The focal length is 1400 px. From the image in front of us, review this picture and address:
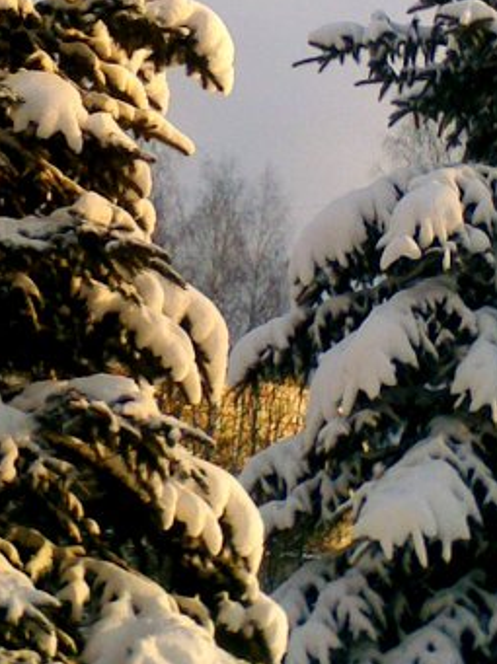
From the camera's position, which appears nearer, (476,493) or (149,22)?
(149,22)

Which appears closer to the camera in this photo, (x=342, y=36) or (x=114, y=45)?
(x=114, y=45)

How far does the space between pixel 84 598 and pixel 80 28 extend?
214 cm

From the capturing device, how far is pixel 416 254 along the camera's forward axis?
692 cm

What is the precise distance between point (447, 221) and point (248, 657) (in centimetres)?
279

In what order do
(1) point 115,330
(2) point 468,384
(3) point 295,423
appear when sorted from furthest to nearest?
(3) point 295,423
(2) point 468,384
(1) point 115,330

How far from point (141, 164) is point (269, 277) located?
32.8m

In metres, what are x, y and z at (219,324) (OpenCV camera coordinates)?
(-0.11, -0.03, 5.21)

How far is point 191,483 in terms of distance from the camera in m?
4.78

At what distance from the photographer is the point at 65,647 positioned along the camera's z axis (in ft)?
14.4

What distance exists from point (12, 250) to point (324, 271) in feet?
10.9

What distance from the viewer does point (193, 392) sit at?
498 cm

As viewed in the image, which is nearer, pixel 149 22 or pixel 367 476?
pixel 149 22

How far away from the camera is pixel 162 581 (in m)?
5.07

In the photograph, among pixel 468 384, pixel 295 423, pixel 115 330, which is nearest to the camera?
pixel 115 330

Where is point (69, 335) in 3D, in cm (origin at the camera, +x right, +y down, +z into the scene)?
(-64, 1, 505)

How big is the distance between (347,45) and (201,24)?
9.96ft

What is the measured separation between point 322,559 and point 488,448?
3.48 ft

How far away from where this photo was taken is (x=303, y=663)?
23.4 feet

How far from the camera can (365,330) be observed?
7230 millimetres

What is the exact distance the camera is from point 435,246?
7444 mm

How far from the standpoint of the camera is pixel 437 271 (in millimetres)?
7722

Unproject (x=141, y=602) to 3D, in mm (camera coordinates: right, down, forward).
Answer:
(-349, 865, 4631)
